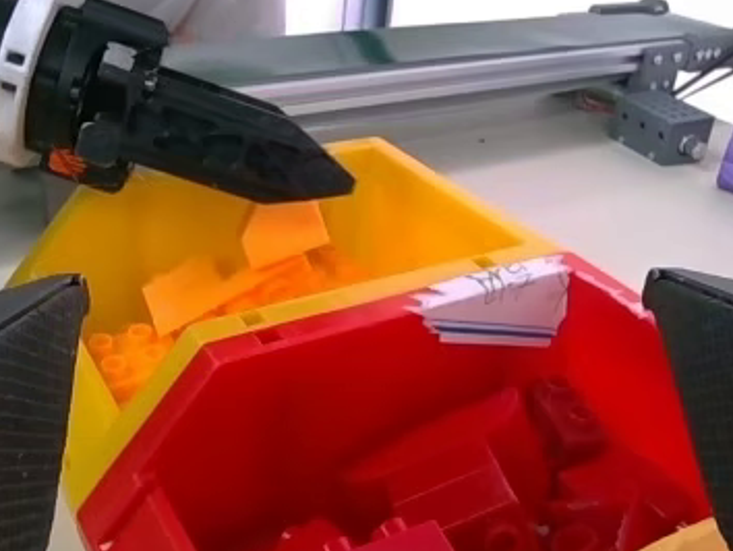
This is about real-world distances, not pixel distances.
Can you estimate how far point [235, 129] is from point [605, 112]?
=> 50.7 centimetres
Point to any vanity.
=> Can't see any vanity
